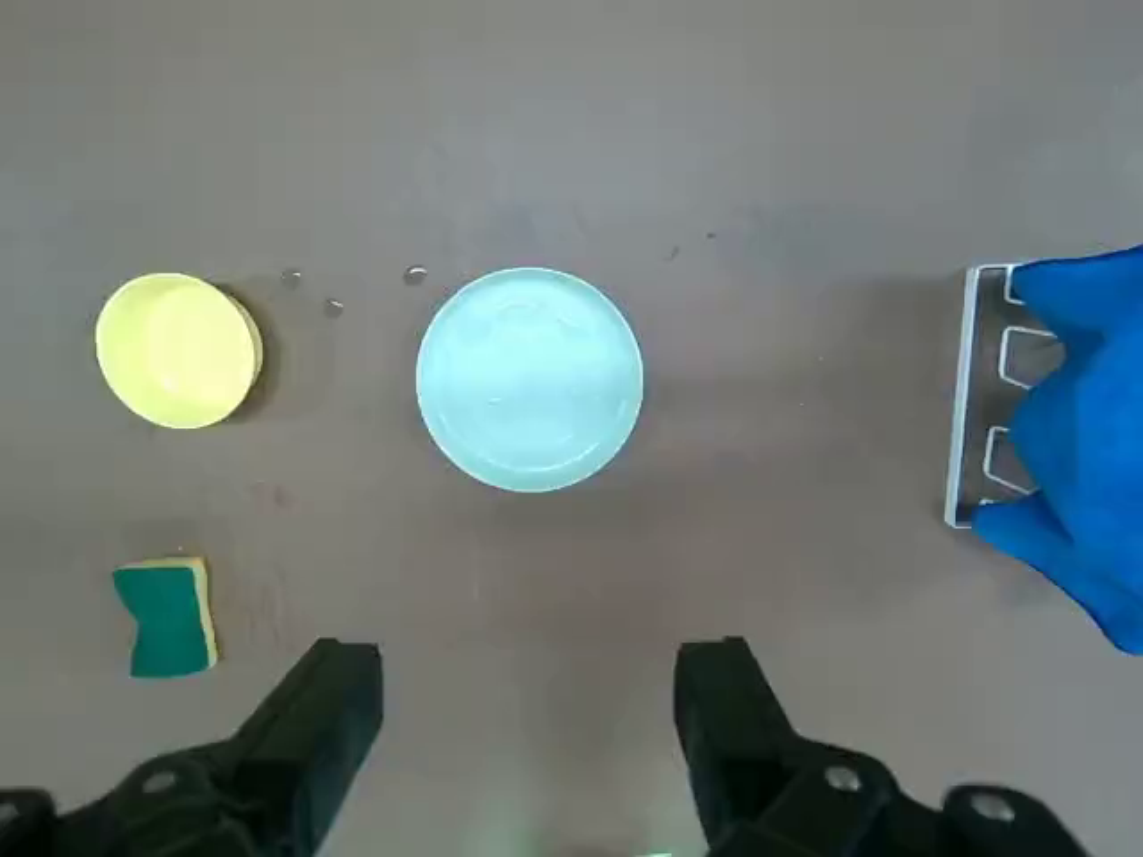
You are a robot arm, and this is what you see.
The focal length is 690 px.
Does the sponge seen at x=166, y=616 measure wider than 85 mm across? No
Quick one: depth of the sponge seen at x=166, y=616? Approximately 598 mm
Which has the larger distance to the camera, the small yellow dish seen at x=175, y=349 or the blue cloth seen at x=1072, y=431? The small yellow dish
